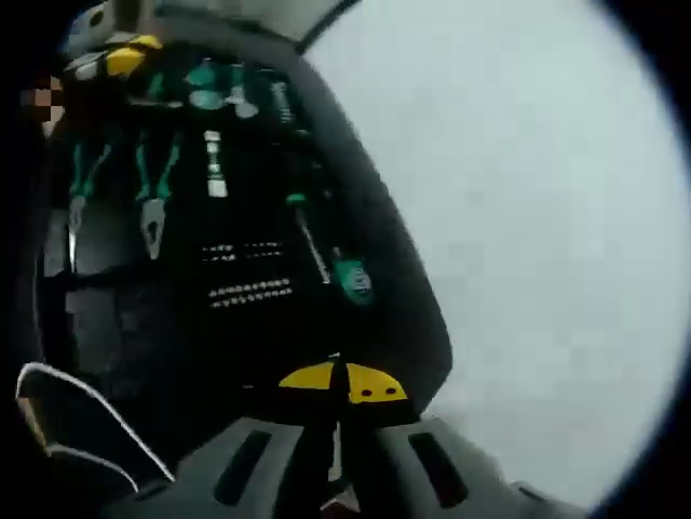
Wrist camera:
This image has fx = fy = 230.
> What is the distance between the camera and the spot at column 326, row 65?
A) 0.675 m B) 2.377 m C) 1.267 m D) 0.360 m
A) 0.675 m
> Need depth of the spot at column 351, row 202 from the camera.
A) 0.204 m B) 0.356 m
B) 0.356 m
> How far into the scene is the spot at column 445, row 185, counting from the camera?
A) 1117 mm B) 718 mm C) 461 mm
C) 461 mm
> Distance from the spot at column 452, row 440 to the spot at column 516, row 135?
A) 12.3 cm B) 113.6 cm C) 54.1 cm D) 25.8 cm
C) 54.1 cm
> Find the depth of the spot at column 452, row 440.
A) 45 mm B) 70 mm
A) 45 mm
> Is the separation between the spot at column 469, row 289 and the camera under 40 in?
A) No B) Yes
B) Yes
